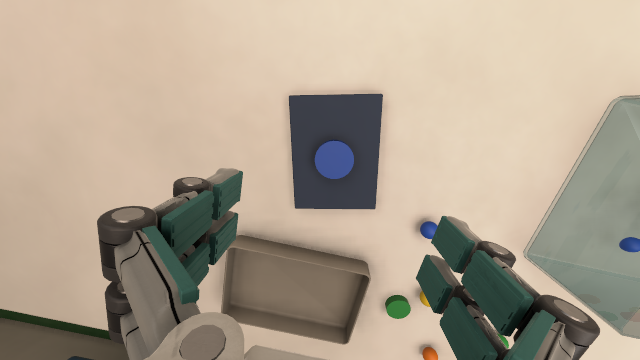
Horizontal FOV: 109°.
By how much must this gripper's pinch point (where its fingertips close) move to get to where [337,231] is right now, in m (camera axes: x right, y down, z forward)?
(0.019, 0.051, 0.219)

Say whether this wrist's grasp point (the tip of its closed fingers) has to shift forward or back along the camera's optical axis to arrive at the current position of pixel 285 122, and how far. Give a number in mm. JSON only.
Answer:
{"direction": "forward", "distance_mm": 171}

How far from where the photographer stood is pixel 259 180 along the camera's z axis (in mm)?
345

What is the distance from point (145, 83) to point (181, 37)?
0.080m

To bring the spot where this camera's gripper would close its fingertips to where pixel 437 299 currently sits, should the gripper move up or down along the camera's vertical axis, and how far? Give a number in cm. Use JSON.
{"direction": "down", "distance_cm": 3.5}

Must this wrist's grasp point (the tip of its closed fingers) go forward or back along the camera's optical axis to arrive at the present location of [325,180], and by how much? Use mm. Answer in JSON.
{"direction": "forward", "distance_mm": 185}

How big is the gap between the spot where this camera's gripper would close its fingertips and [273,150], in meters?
0.211

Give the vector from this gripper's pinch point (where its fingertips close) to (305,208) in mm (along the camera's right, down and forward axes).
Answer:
(-31, 13, 201)

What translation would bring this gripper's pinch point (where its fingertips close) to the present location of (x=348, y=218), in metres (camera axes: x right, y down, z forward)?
(0.035, 0.029, 0.211)

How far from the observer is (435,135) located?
0.311m

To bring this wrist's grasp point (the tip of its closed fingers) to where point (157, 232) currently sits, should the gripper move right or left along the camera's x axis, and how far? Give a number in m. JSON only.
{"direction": "left", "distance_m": 0.059}

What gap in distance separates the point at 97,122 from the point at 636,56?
2.264 feet

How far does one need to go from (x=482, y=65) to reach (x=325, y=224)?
0.958ft

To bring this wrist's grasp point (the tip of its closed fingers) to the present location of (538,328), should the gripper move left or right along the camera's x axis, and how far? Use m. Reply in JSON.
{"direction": "right", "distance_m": 0.054}

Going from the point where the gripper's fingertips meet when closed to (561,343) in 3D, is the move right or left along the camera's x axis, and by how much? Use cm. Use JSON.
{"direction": "right", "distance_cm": 6.2}

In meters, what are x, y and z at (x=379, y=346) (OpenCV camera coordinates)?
(0.112, 0.313, 0.437)

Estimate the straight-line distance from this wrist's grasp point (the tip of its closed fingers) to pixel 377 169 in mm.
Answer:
195

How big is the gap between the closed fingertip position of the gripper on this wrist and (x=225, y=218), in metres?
0.065

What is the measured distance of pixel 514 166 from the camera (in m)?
0.318

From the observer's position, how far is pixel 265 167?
33.8cm
